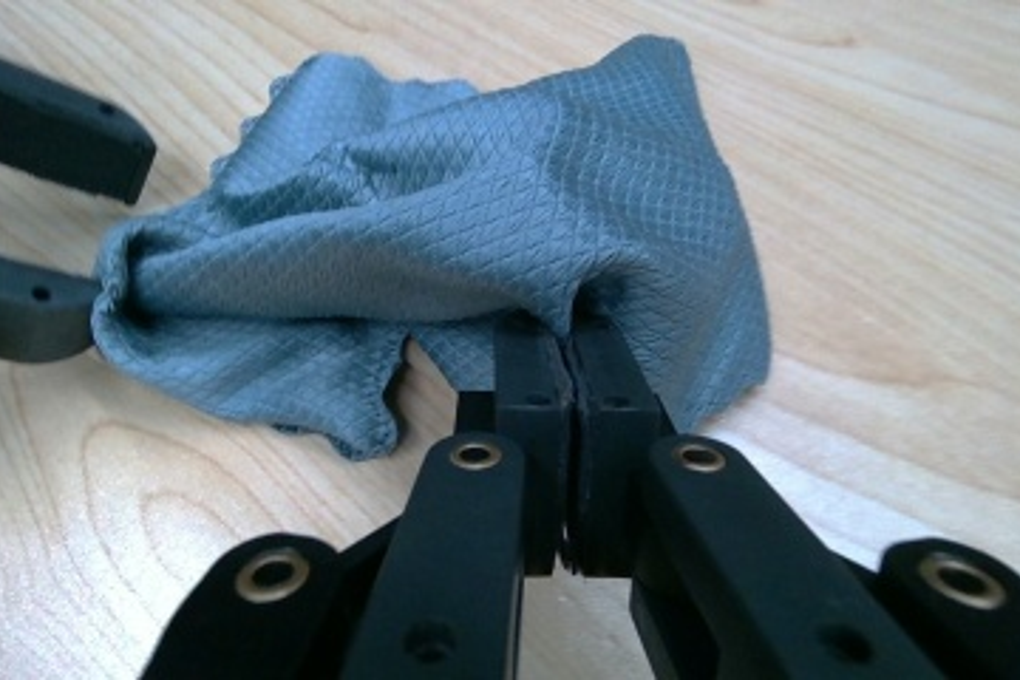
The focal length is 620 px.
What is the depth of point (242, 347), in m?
0.107
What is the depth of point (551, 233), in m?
0.086
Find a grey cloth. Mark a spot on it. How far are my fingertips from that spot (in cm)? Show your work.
Where the fingertips would meet: pixel (549, 375), depth ~ 11.2 cm
Grey cloth: pixel (420, 205), depth ~ 8.6 cm
Forward = object depth - fingertip depth = 8.6 - 11.2 = -2.6 cm
Right of the fingertips ~ -2.0 cm
Down from the fingertips ~ -2.5 cm
Distance = sqrt(forward**2 + right**2 + down**2) = sqrt((-2.6)**2 + (-2.0)**2 + (-2.5)**2) = 4.1 cm
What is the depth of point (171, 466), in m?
0.122
